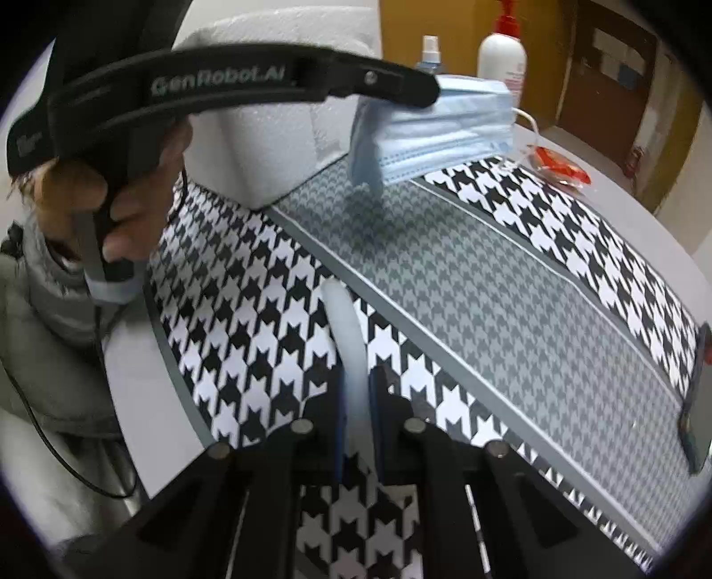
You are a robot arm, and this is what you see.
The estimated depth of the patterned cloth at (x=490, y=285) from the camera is 14.9 cm.
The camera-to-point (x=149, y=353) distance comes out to 14.0 cm.
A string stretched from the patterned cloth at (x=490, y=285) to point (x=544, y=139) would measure 32.4 cm.
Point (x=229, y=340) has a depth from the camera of 14.2 cm.
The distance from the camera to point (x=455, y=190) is 19.9 cm.
